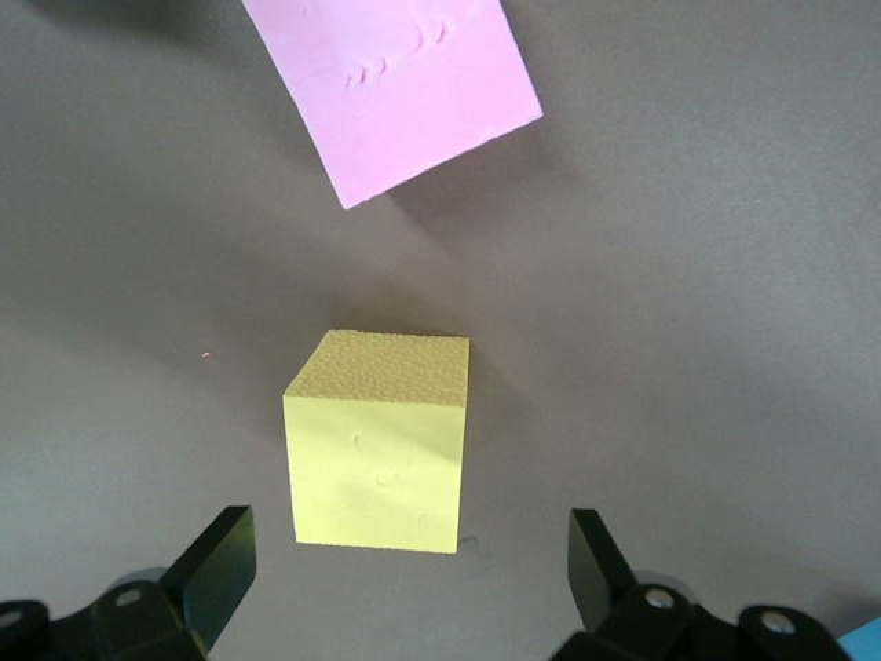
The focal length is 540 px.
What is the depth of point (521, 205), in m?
0.21
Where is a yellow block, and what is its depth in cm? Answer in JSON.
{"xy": [375, 405], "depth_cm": 17.7}
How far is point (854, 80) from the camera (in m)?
0.18
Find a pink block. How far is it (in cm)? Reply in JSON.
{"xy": [399, 83], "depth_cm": 13.9}
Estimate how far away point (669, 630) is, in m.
0.10
